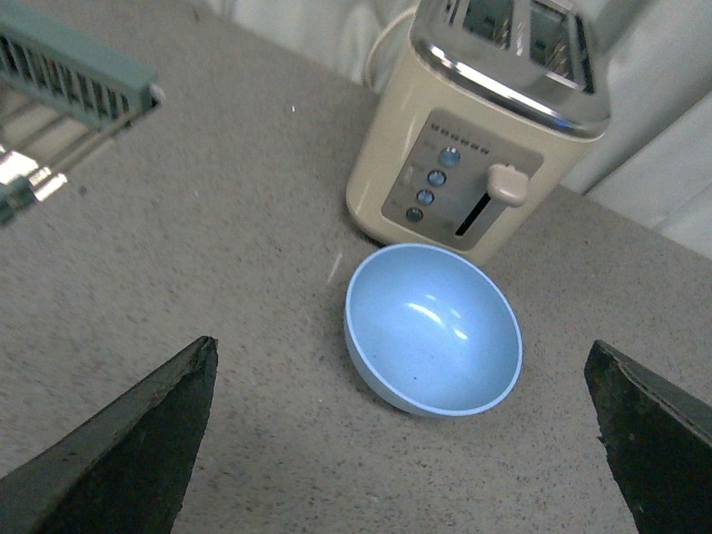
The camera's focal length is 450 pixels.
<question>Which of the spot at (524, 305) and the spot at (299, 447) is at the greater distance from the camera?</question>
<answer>The spot at (524, 305).</answer>
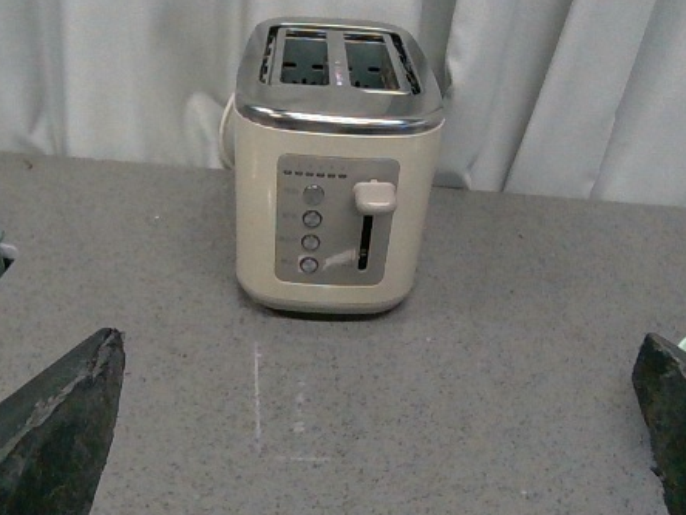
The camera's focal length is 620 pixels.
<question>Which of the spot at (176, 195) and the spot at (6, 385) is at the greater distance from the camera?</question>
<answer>The spot at (176, 195).</answer>
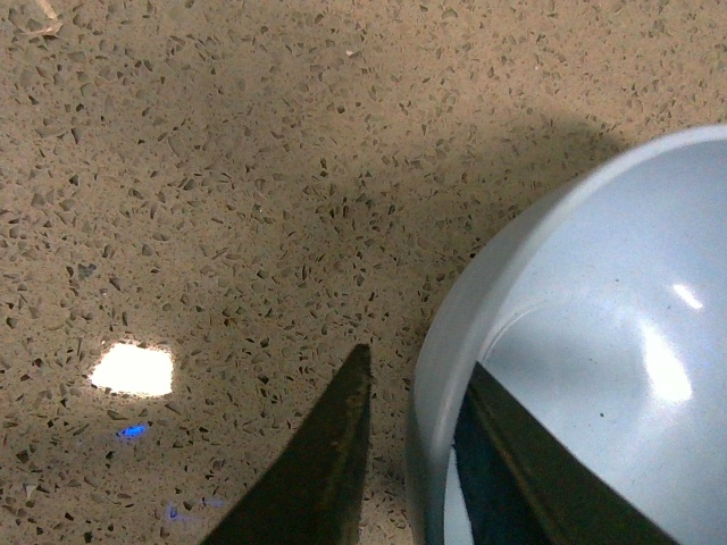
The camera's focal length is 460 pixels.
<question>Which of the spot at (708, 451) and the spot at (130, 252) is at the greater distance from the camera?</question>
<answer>The spot at (708, 451).</answer>
